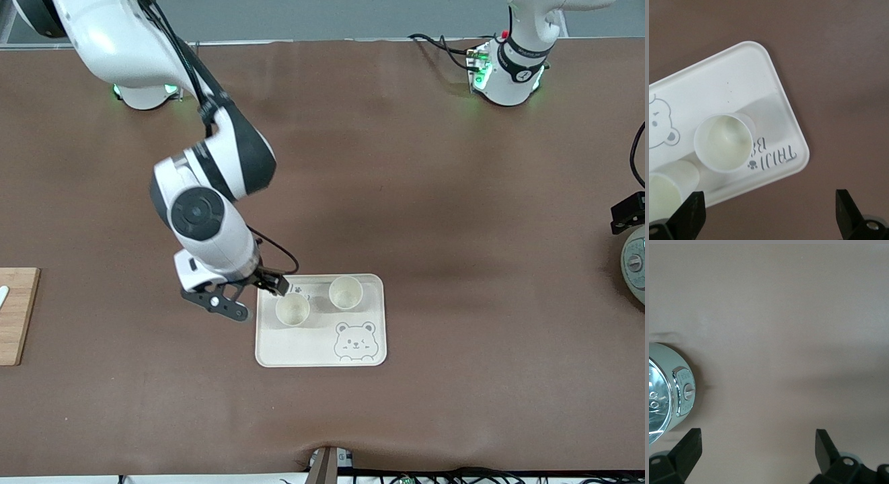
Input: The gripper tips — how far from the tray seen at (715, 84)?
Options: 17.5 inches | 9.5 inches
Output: 9.5 inches
